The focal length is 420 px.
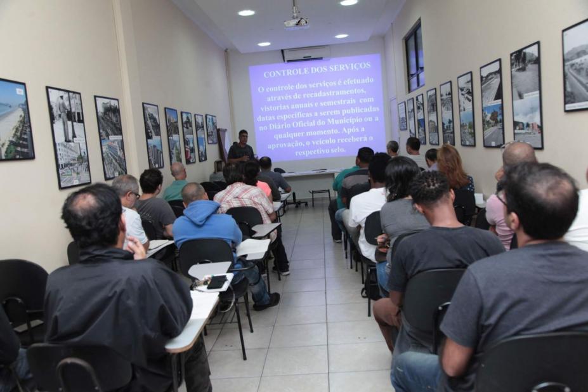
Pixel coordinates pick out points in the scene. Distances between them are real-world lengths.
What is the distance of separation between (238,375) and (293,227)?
4.67 metres

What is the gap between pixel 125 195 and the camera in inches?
130

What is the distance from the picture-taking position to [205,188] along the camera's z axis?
266 inches

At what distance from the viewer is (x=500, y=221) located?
2.70m

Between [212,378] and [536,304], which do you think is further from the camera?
[212,378]

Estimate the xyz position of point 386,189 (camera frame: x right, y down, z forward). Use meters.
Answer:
(0.63, -0.04, 2.90)

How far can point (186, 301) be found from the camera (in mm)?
1710

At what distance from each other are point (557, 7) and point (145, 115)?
4337 millimetres

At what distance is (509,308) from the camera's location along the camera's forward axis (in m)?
1.12

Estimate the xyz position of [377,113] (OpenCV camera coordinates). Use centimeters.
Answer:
(203, -202, 1039)

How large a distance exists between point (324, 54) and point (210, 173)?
13.8 feet

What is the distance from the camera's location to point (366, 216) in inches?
130

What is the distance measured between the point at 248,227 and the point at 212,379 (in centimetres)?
155

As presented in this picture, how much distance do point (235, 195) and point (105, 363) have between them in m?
2.65

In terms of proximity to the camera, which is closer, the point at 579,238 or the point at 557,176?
the point at 557,176

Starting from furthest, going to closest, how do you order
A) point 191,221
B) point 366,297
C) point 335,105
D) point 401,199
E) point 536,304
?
point 335,105 > point 366,297 > point 191,221 > point 401,199 > point 536,304

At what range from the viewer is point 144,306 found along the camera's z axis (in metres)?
1.53

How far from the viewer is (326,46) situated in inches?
398

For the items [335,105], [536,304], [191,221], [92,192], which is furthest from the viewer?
[335,105]

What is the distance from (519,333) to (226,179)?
11.0 feet

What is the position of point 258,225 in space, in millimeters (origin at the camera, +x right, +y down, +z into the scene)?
(-325, 270, 3893)

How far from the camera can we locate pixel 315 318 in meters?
3.52

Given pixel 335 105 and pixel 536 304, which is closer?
pixel 536 304
